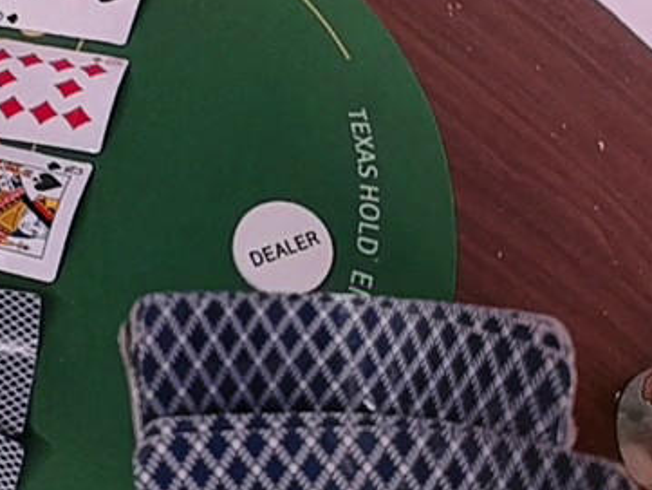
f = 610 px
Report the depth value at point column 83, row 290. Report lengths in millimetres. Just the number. 250
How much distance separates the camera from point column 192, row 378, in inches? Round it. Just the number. 3
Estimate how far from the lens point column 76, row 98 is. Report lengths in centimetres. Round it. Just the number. 28
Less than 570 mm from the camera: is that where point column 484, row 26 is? yes
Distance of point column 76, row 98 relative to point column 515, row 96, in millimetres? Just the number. 264
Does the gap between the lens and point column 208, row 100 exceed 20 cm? yes
